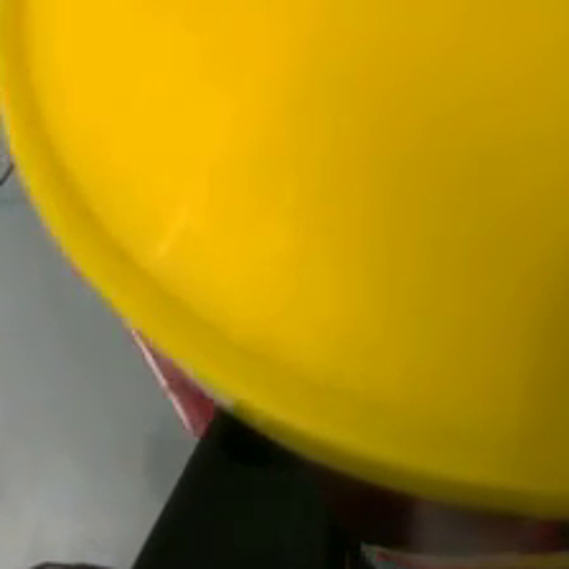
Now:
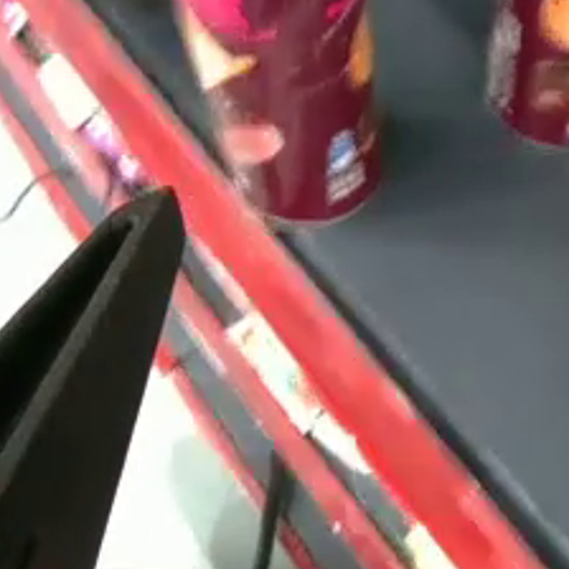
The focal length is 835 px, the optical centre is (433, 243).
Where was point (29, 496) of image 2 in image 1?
on the gripper
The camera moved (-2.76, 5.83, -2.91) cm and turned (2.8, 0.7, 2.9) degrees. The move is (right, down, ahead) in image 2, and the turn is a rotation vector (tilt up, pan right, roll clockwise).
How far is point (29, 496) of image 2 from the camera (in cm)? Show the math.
Same point in image 1: it moves with the camera, so can't triangulate
Depth: about 7.7 cm
